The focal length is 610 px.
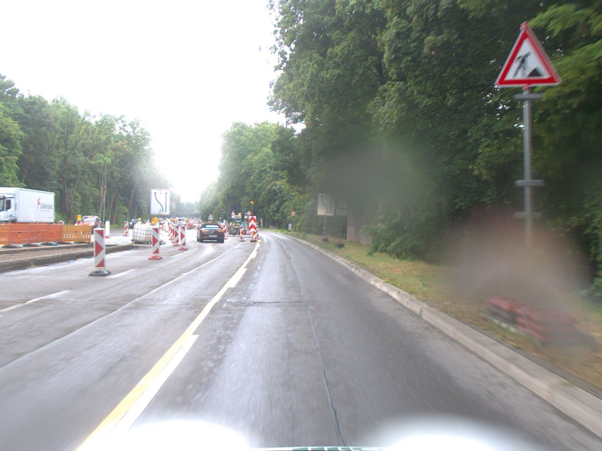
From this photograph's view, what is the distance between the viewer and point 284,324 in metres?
9.18

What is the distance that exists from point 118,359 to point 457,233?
19242 millimetres

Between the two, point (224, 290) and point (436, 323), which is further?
point (224, 290)

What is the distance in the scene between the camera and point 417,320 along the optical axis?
377 inches

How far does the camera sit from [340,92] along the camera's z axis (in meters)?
30.2

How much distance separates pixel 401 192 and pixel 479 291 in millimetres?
5124

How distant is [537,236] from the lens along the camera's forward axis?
1795 cm

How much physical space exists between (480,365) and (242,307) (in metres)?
5.31

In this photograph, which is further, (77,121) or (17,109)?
(77,121)

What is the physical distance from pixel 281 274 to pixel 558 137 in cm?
830

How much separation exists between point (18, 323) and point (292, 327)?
401 centimetres

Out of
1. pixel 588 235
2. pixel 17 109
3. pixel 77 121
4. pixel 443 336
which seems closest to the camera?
pixel 443 336

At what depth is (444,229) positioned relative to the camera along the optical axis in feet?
89.5

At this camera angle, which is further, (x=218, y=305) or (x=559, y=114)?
(x=559, y=114)

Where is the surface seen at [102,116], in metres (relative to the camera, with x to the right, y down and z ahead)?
(-23.61, -12.41, 72.52)

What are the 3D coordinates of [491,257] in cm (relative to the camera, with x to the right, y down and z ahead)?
(701, 112, 2229)

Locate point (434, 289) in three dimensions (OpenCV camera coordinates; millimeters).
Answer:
(2586, 1195, 11789)

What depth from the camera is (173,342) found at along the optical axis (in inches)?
306

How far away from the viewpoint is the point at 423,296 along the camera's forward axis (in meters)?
11.3

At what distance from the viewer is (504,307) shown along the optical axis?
832 centimetres

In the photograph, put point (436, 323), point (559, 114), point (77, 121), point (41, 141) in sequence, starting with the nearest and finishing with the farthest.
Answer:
point (436, 323) < point (559, 114) < point (41, 141) < point (77, 121)

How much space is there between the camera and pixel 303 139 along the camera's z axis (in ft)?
189

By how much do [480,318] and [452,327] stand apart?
49 centimetres
